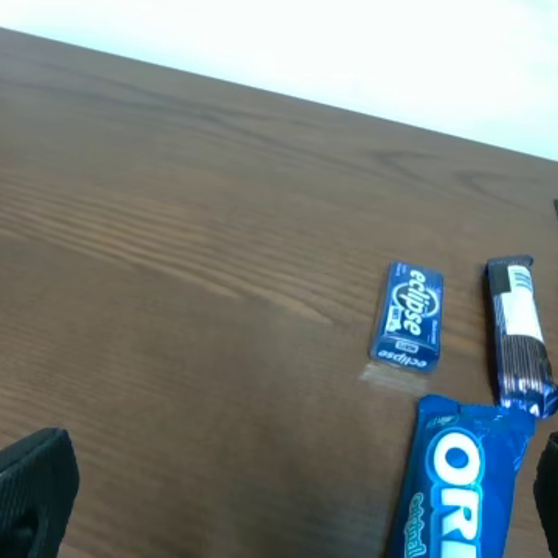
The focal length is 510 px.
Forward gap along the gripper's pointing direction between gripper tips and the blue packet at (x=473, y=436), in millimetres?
The blue packet at (x=473, y=436): 108 mm.
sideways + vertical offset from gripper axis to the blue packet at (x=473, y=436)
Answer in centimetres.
It's 8.0 cm right and 9.6 cm down in the gripper's frame.
